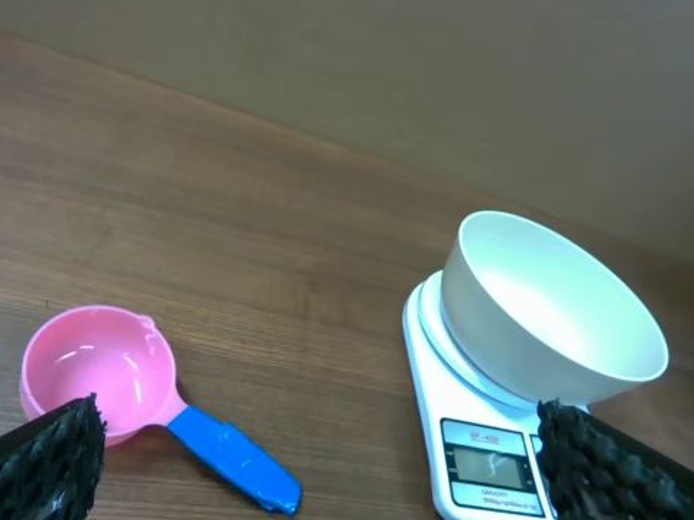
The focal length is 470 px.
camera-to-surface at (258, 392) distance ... 30.2 cm
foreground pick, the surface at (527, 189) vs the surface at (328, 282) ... the surface at (328, 282)
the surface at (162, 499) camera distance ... 23.4 cm
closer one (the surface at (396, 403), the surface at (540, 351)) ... the surface at (540, 351)
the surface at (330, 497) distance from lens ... 26.9 cm
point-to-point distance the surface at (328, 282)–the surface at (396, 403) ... 12.2 cm
